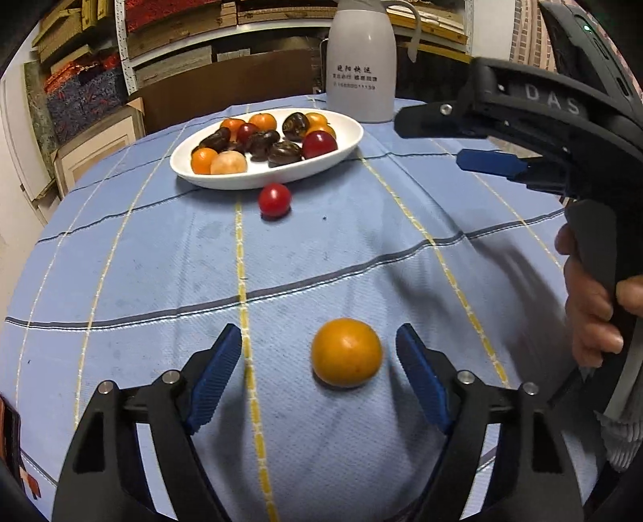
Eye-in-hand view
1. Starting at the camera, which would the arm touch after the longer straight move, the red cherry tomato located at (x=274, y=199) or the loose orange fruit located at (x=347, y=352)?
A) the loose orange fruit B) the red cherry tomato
B
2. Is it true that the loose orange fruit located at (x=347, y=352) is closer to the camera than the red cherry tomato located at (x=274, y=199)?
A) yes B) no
A
